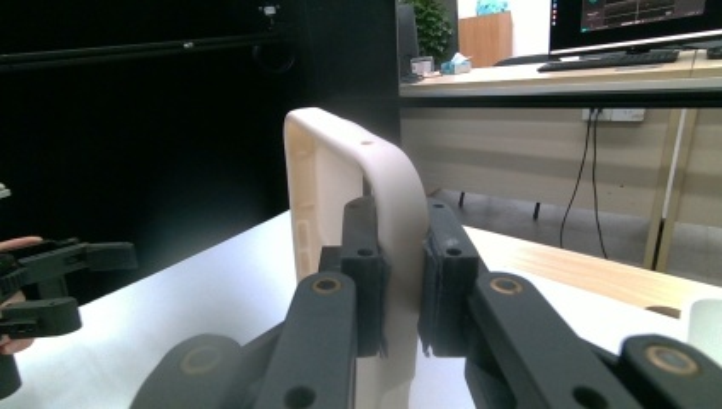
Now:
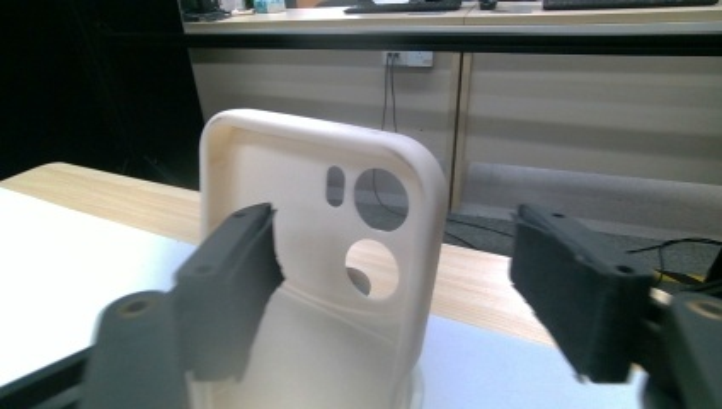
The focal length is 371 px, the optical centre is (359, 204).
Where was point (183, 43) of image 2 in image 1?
[397, 104]
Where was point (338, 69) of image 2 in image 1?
[530, 123]
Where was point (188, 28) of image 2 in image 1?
[401, 91]
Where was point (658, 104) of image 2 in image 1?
out of view
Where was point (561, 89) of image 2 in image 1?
out of view
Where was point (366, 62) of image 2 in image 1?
[563, 117]
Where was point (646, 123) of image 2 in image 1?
out of view
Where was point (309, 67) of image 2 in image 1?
[499, 122]
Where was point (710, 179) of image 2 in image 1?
out of view
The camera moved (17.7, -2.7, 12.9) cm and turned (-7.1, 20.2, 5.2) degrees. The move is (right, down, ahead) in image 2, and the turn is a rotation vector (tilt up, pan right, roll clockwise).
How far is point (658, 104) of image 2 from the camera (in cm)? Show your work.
Match in image 1: out of view, so can't triangulate
Estimated depth ≈ 106.2 cm
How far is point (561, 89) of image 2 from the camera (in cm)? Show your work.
Match in image 1: out of view, so can't triangulate
Estimated depth ≈ 113.2 cm
